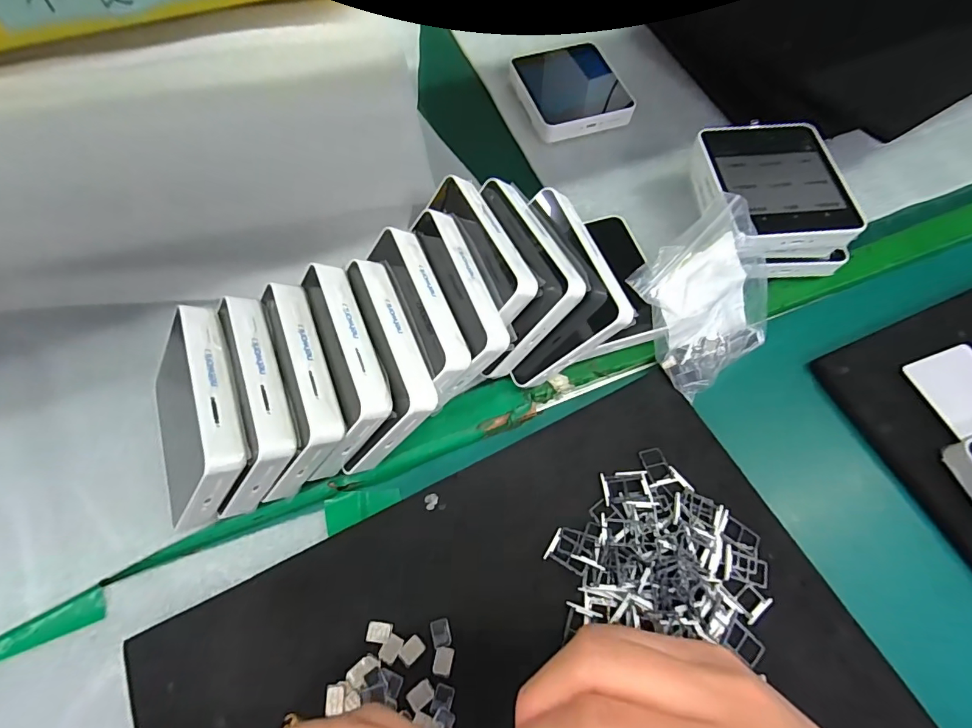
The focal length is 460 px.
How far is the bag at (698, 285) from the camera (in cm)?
29.0
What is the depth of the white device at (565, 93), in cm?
40.0
